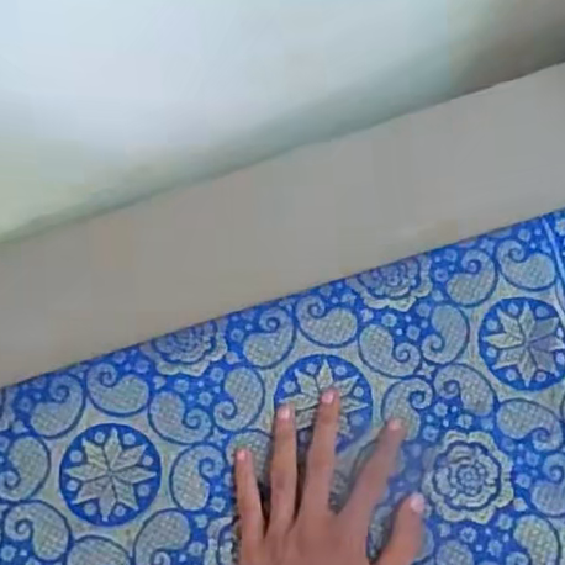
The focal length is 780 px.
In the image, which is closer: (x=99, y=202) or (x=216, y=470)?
(x=216, y=470)

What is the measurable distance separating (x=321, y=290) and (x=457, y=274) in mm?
100

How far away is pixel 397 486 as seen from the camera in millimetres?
524

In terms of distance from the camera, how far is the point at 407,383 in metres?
0.55

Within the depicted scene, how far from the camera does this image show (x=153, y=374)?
55.8 centimetres

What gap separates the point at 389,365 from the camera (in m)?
0.55

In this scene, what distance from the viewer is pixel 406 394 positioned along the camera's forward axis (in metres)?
0.55

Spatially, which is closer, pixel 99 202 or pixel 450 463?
pixel 450 463

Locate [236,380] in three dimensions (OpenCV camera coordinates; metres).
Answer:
(-0.032, 0.071, 0.556)

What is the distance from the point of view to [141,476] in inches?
21.25

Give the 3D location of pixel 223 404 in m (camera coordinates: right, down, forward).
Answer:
(-0.041, 0.087, 0.551)

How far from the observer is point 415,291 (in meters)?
0.56

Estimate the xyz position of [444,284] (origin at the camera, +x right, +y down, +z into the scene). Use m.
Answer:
(0.119, 0.002, 0.563)

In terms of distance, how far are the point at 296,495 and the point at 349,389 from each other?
8.5cm

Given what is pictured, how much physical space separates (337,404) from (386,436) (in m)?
0.04

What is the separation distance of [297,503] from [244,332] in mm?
128

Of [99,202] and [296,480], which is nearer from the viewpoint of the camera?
[296,480]

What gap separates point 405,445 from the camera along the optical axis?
536 millimetres

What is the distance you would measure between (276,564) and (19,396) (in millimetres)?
219

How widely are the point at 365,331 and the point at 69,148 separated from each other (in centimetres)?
24.9

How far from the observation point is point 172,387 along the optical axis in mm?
555
